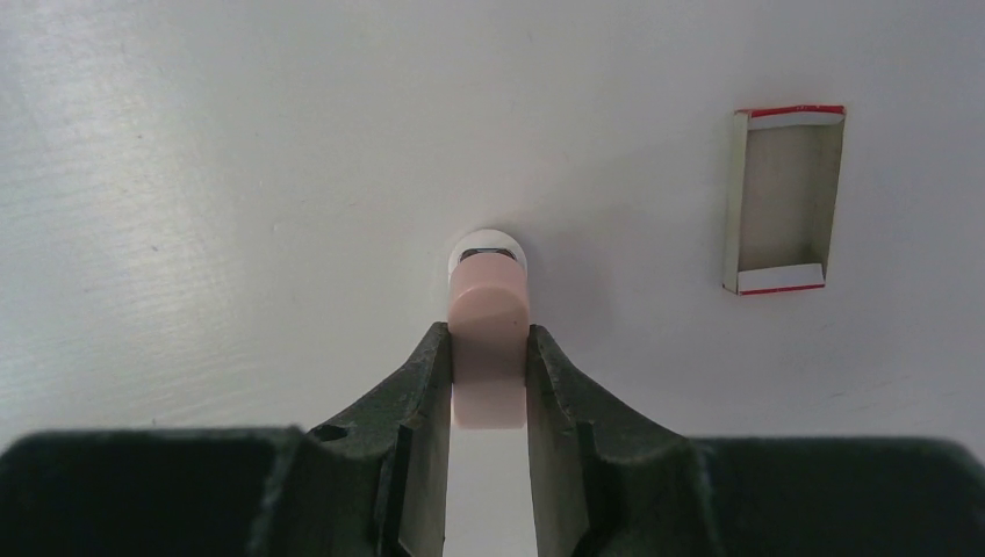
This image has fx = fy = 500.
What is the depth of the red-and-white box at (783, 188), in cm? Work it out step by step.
Actual span: about 6.7 cm
Edge pixels: (776, 291), (790, 107)
Span in the image = sqrt((790 - 776)^2 + (291 - 107)^2) = 185 px
Depth = focal length * actual span / span in the image = 500 * 6.7 / 185 = 18.1 cm
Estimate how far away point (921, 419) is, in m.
0.228
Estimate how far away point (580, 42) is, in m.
0.165
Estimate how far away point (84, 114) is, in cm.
15.1
